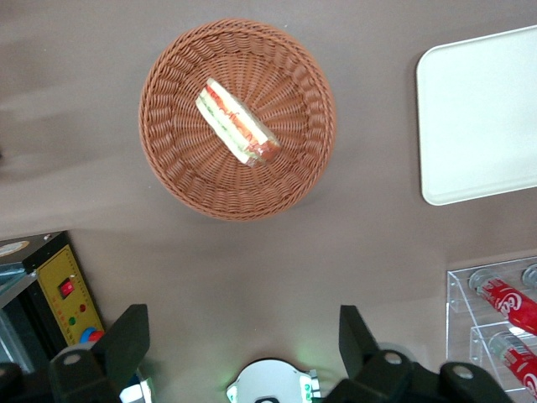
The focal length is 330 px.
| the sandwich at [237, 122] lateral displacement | 3.0 centimeters left |
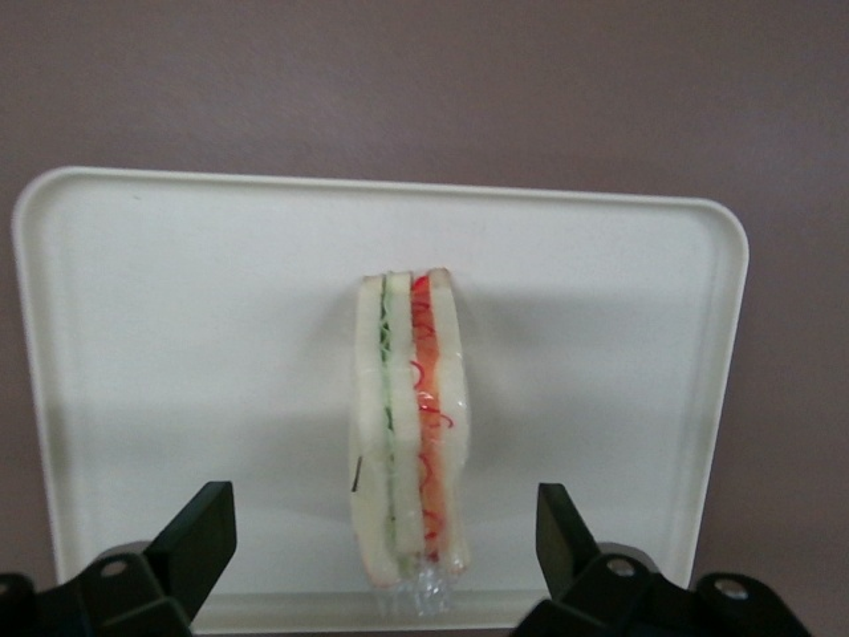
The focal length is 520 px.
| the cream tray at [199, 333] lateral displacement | 11.1 centimeters left |
